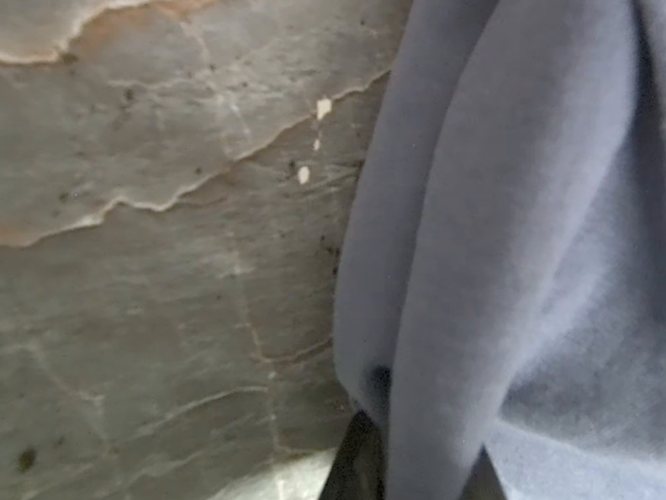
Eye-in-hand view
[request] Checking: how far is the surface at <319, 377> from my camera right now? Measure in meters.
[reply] 0.100 m.
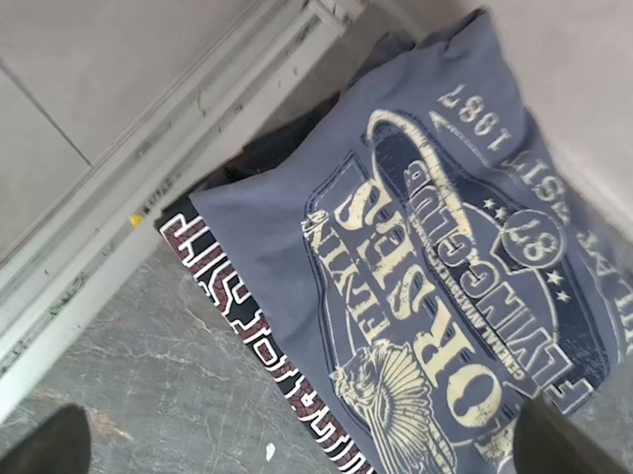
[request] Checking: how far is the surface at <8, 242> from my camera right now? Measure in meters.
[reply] 0.287 m.
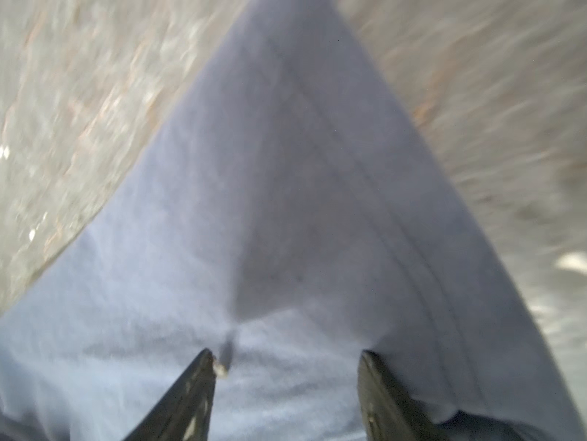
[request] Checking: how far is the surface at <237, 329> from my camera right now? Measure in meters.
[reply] 0.114 m.
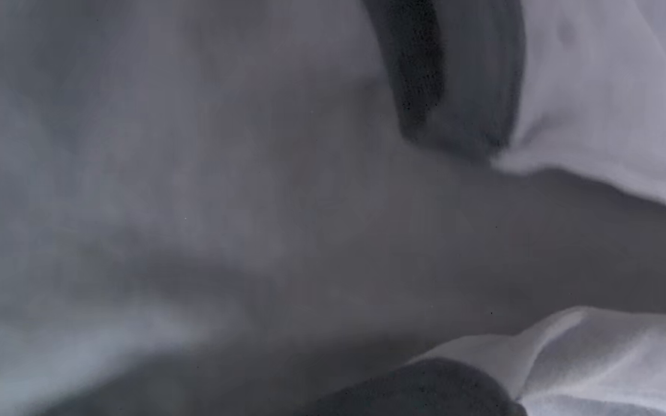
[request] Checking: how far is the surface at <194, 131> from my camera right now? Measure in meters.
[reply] 0.116 m.
